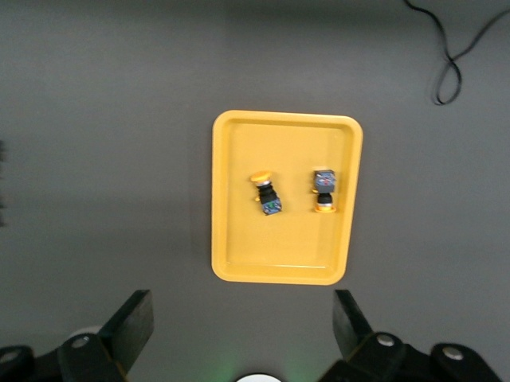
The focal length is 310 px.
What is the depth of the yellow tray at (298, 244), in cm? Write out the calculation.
Real span: about 33.3 cm
Edge pixels: (280, 282), (288, 113)
Apparent span = sqrt((288 - 280)^2 + (282 - 113)^2) = 169 px
Depth = focal length * real span / apparent span = 310 * 33.3 / 169 = 61.1 cm
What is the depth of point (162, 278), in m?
0.651
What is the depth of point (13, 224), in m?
0.621
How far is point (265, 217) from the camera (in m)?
0.615
